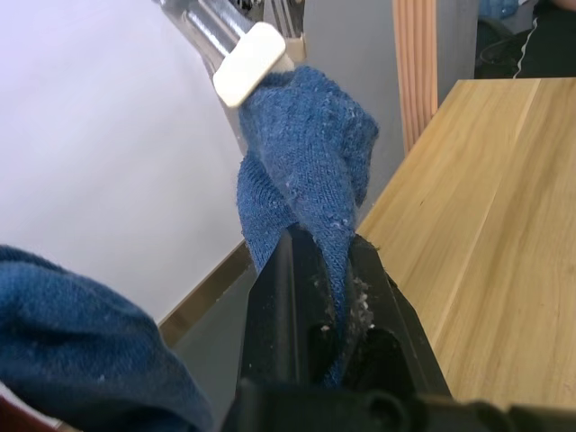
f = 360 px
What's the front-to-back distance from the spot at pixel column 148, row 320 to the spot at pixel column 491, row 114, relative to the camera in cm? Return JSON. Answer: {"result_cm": 28.8}
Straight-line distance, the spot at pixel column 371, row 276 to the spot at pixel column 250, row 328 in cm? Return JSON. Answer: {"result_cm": 2.5}
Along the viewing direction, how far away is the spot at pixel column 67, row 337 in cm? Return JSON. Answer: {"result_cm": 10.3}
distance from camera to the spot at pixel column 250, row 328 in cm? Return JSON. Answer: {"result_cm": 6.6}
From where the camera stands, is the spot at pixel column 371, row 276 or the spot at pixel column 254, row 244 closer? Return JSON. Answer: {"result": "spot at pixel column 371, row 276"}
